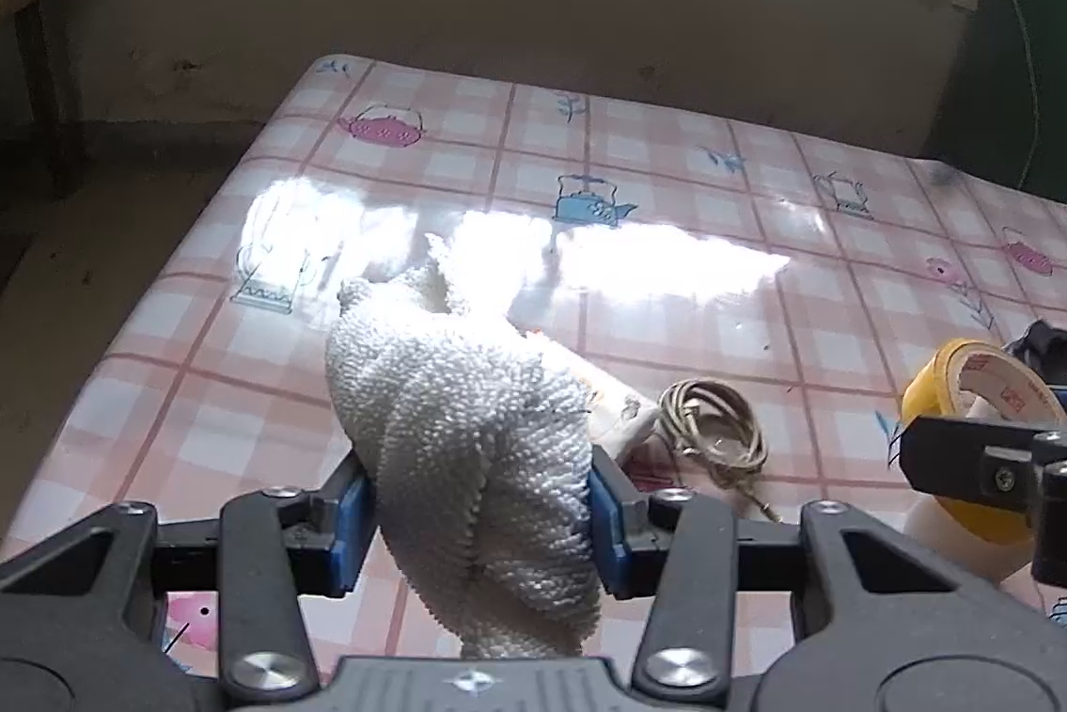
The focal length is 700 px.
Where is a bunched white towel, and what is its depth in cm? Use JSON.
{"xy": [473, 441], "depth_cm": 11.7}
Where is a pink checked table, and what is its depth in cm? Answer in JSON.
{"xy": [670, 187], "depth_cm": 49.4}
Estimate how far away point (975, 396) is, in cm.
16.0
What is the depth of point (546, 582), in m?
0.12
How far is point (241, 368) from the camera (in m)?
0.33
